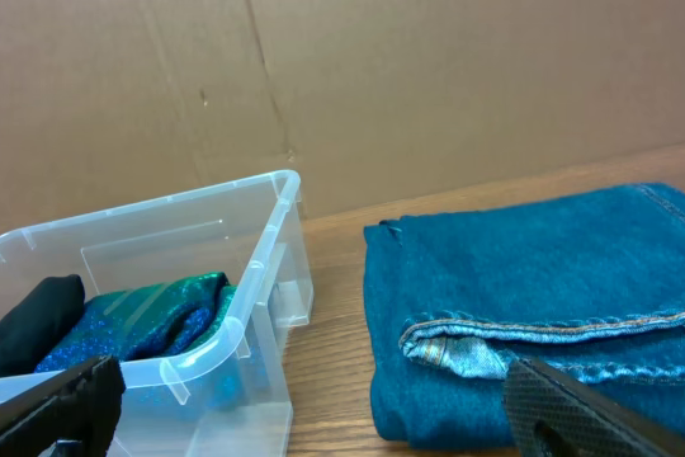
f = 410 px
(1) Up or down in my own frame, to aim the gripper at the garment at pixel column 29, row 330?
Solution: down
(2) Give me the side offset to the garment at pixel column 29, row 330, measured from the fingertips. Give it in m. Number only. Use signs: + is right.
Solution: -0.258
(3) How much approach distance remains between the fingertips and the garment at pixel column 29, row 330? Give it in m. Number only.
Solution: 0.224
